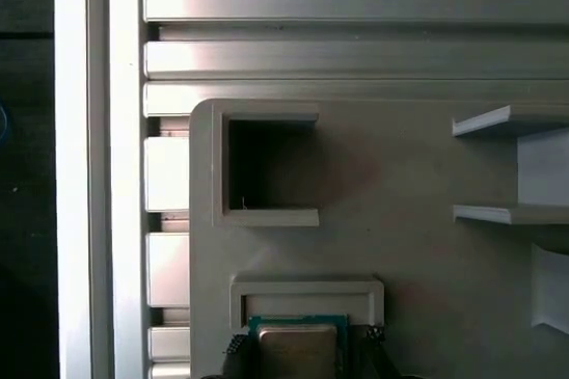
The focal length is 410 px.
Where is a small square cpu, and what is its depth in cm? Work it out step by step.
Location: (300, 350)
Edge pixels: (258, 363), (345, 363)
Size in the image = 345 - 258 = 87 px
Real size ≈ 3.3 cm
Distance = focal length · real size / size in the image = 410 · 3.3 / 87 = 15.6 cm
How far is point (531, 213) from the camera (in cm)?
13.0
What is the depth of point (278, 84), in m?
0.174
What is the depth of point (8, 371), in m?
1.004
